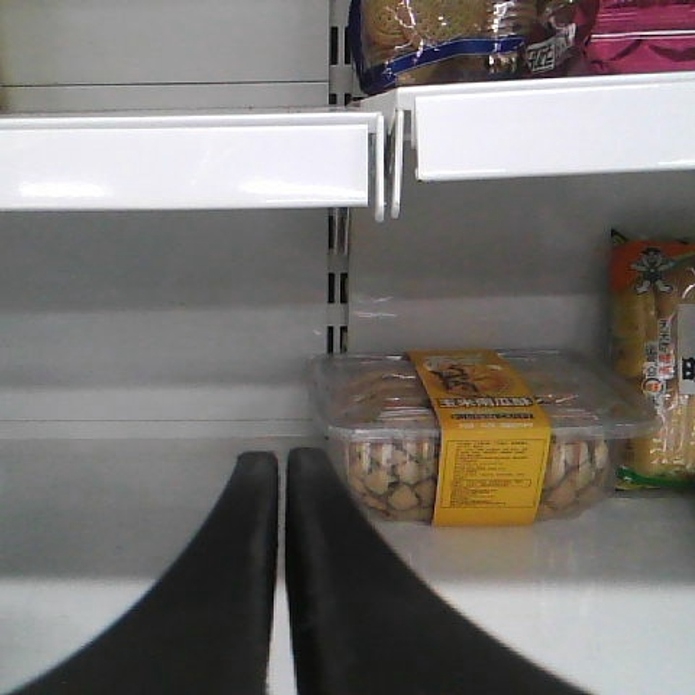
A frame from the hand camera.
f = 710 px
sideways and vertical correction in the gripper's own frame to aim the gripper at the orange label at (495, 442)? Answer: 149mm right; 177mm down.
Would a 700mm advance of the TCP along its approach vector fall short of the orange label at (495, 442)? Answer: Nope.
